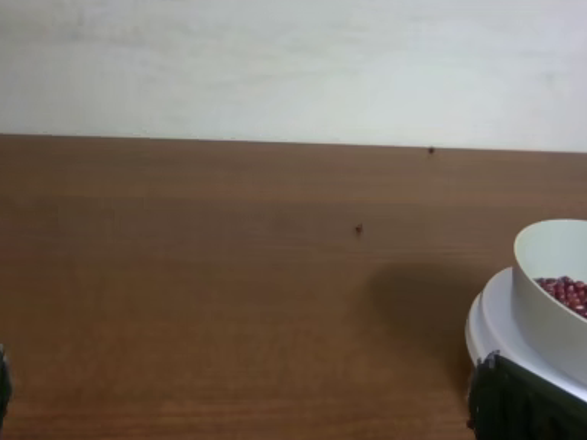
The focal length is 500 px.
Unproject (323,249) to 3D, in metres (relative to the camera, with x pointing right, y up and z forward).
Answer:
(0.024, -0.025, 0.431)

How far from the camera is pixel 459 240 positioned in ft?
1.537

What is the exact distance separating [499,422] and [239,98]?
1.791ft

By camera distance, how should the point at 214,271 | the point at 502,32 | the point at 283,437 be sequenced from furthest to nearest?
the point at 502,32 → the point at 214,271 → the point at 283,437

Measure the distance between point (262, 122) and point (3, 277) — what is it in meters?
0.355

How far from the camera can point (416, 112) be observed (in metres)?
0.633

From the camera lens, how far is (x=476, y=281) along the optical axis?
0.415 metres

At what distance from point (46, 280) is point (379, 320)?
0.248 m

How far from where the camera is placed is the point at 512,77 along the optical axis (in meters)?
0.625

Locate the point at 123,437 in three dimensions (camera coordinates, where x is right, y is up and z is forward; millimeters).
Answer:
(-92, -117, 262)

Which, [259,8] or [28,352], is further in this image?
[259,8]

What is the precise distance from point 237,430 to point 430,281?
8.05 inches

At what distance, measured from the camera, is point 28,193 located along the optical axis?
461 millimetres

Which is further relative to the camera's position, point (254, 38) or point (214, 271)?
point (254, 38)

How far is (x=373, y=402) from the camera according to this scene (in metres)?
0.302

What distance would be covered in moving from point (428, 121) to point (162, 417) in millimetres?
499

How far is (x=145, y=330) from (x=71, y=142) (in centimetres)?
33.7

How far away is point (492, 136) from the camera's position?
664 millimetres

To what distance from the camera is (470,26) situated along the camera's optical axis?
586 mm

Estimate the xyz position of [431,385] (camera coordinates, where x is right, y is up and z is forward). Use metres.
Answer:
(0.085, -0.102, 0.318)

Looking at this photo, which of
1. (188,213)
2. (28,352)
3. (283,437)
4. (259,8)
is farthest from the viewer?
(259,8)

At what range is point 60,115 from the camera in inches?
22.76

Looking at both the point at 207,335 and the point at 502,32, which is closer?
the point at 207,335
